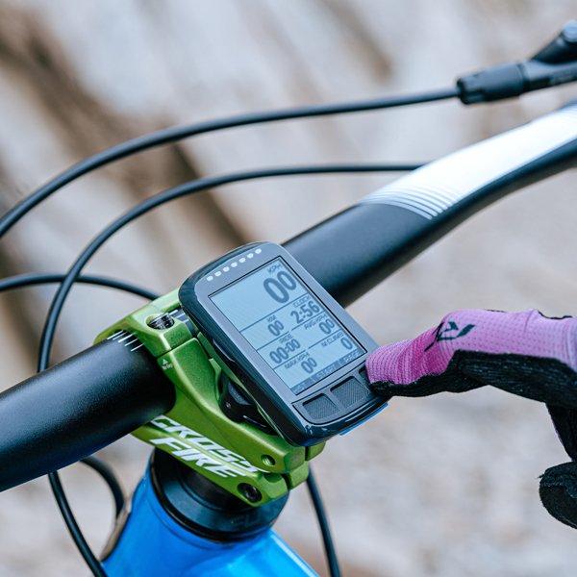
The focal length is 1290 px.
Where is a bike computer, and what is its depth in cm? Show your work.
Pixel: (283, 340)
Edge pixels: (215, 262), (354, 423)
Span in pixels = sqrt((354 - 215)^2 + (423 - 262)^2) = 213 px
Real span: about 7.1 cm
Depth = focal length * real span / span in pixels = 1290 * 7.1 / 213 = 43.0 cm
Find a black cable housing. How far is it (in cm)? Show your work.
Pixel: (323, 525)
Edge pixels: (309, 466), (337, 576)
Span in pixels = sqrt((337 - 309)^2 + (576 - 466)^2) = 114 px
Real span: about 4.9 cm
Depth = focal length * real span / span in pixels = 1290 * 4.9 / 114 = 55.4 cm
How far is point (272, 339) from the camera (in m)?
0.427
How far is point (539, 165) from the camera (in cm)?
56.7
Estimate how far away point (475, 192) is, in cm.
55.3
